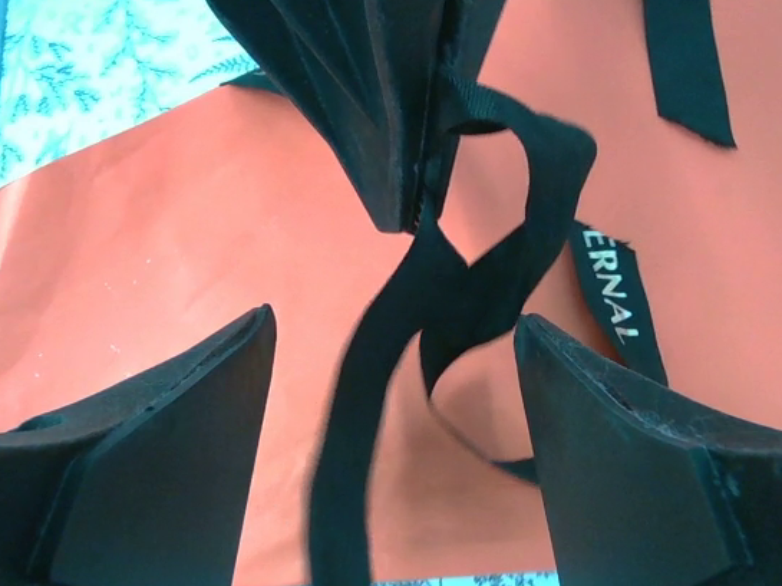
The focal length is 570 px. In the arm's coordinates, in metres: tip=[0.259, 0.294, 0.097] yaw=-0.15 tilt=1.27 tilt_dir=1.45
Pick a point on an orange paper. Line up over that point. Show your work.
Orange paper: pixel (96, 267)
Spot straight below the gripper: (408, 365)
Gap right in the image ≈ -0.120 m
Gap up in the image ≈ 0.038 m
Image right, in the arm's axes = (cos(yaw), sin(yaw)) = (cos(-0.15), sin(-0.15)) = (0.989, -0.149)
Image up, in the arm's axes = (-sin(yaw), cos(yaw)) = (0.149, 0.989)
Move = gap right · image right + gap up · image up = -0.120 · (0.989, -0.149) + 0.038 · (0.149, 0.989) = (-0.113, 0.055) m
New position = tip + move = (0.259, 0.294) + (-0.113, 0.055) = (0.146, 0.349) m
Length of the move = √((-0.113)² + 0.055²) = 0.126 m
Lined up to begin with (within 0.02 m)? 0.126 ≥ 0.02, so no
